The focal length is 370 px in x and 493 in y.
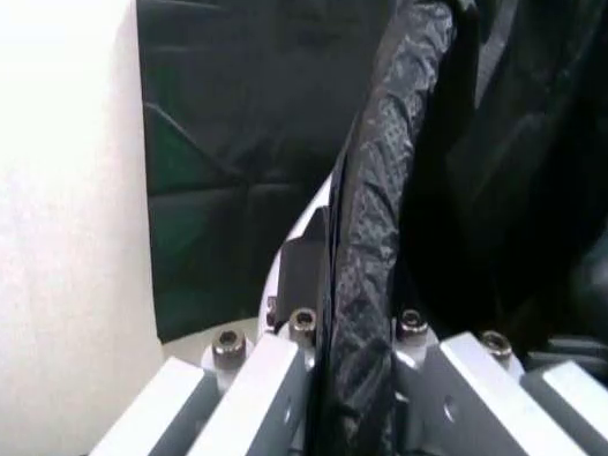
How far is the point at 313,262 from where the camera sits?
119 millimetres

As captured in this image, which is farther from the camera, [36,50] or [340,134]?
[340,134]

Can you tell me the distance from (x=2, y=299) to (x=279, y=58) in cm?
29.7

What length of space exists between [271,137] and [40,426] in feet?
1.11

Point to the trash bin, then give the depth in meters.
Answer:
[247, 136], 0.342 meters

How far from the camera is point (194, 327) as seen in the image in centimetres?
38.2

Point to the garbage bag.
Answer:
(368, 241)

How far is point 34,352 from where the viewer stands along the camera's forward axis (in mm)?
360

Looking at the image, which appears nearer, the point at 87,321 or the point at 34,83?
the point at 34,83

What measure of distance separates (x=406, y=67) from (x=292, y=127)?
0.818 ft

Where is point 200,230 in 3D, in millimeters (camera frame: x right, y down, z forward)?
(-98, 2, 352)

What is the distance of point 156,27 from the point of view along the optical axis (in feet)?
0.94

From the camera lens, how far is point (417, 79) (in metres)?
0.11

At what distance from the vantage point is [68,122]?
30.3 cm

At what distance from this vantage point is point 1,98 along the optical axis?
28.1 centimetres

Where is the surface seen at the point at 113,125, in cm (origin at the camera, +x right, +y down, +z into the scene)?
(-16.3, -6.6, 31.7)

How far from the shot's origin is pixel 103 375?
397 mm

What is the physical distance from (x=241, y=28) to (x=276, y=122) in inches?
2.71
